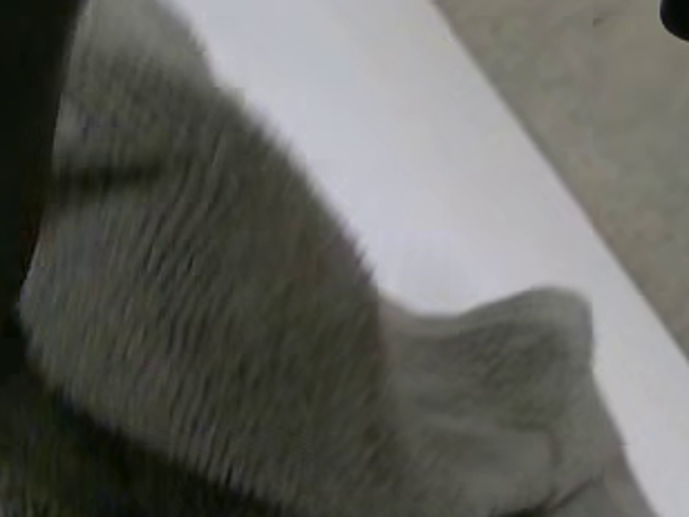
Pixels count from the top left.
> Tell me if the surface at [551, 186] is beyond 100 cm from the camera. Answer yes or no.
no
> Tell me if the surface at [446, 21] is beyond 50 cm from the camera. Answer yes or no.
yes
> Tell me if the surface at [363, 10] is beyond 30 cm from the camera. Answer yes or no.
yes
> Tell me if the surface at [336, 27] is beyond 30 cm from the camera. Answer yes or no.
yes
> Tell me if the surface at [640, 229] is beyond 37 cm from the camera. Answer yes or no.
yes
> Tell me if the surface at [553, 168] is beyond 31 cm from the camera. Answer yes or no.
yes
